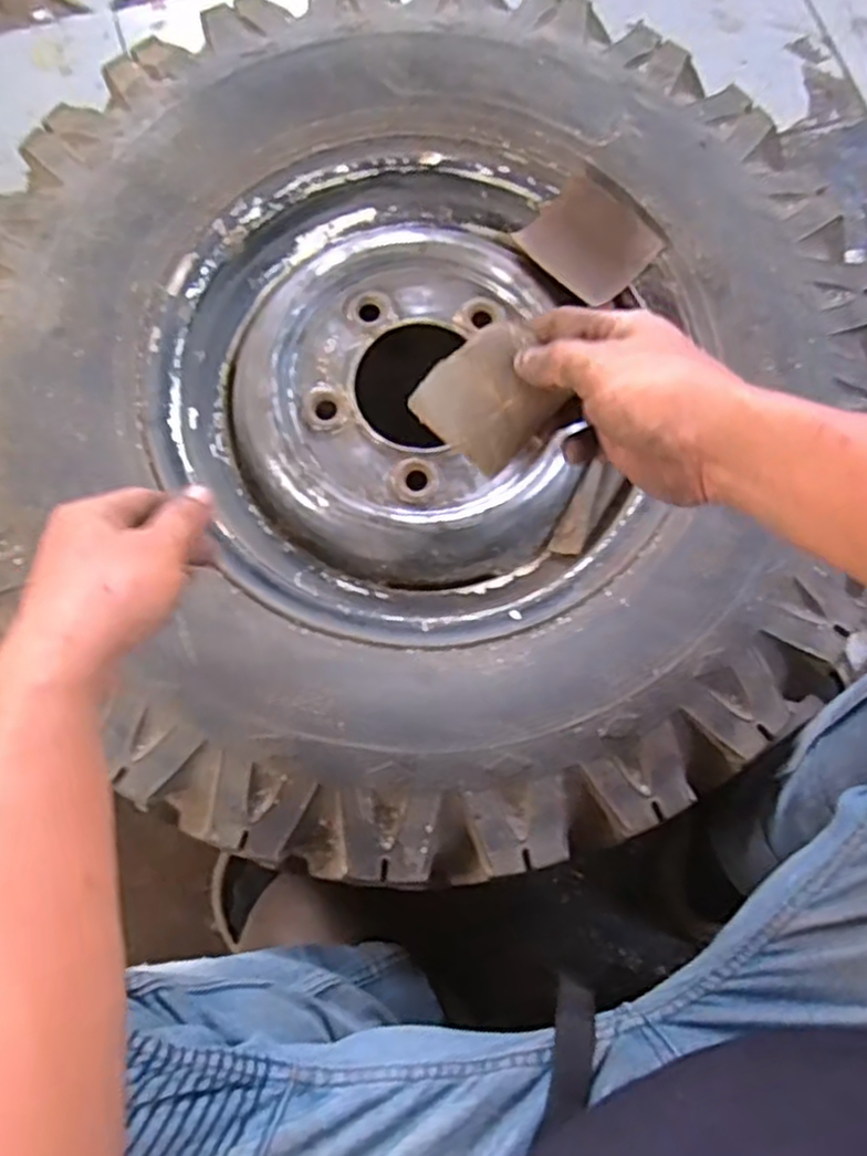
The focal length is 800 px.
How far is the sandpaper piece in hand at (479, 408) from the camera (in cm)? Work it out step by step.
Edges: (427, 428), (531, 331)
Real size ~ 7.6 cm
Size in pixels = sqrt((531 - 427)**2 + (428 - 331)**2) = 142 px
Distance = focal length * real size / size in pixels = 800 * 7.6 / 142 = 42.8 cm
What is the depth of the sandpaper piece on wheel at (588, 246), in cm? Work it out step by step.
Edges: (550, 201), (635, 280)
Real size ~ 10.0 cm
Size in pixels = sqrt((635 - 550)**2 + (280 - 201)**2) = 116 px
Distance = focal length * real size / size in pixels = 800 * 10.0 / 116 = 69.0 cm
